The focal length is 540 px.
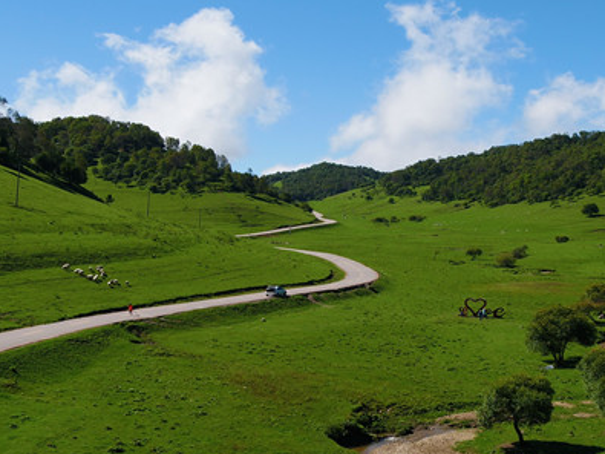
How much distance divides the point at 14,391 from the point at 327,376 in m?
28.1

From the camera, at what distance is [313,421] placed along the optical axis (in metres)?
44.1

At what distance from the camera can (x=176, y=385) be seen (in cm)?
4828

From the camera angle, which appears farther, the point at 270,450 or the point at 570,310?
the point at 570,310

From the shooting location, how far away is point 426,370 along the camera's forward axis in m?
58.0

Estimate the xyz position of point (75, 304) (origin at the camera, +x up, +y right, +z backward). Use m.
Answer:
(-10.14, -29.68, -69.25)

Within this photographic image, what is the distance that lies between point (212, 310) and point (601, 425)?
151 feet

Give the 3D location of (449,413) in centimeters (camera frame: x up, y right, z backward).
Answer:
(-1613, 1263, -4867)

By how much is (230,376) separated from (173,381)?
5432 millimetres

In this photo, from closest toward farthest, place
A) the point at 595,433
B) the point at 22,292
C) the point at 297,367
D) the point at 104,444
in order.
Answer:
the point at 104,444
the point at 595,433
the point at 297,367
the point at 22,292

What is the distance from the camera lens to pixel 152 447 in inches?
1437

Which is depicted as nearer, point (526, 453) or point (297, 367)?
point (526, 453)

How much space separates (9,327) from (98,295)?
1741 cm

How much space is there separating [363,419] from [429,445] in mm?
5791

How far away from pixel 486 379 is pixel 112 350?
125ft

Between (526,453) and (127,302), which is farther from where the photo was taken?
(127,302)

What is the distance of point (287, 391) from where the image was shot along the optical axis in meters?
49.2

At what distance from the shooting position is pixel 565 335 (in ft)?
201

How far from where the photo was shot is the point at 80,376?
4877 centimetres

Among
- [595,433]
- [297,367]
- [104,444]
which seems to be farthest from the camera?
[297,367]

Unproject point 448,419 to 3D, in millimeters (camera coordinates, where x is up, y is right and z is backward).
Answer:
(-16116, 12095, -47093)

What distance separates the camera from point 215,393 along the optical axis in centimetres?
4720

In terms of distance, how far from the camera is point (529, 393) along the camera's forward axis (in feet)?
133
